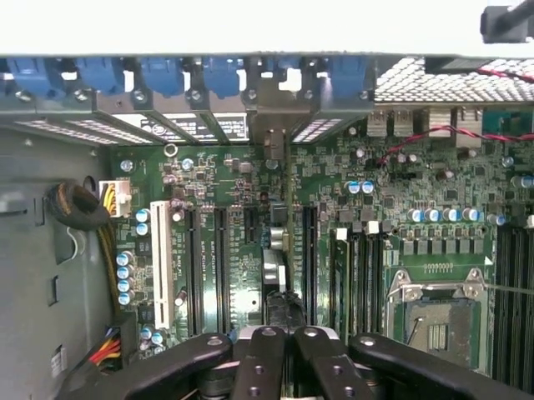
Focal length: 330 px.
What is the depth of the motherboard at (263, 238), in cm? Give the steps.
Actual size ~ 27.4 cm
Edge pixels: (117, 231), (496, 250)
Apparent size = sqrt((496 - 117)**2 + (250 - 231)**2) = 379 px
Depth = focal length * actual size / apparent size = 330 * 27.4 / 379 = 23.9 cm
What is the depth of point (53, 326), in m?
0.171
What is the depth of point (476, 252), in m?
0.235
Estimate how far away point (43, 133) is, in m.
0.157
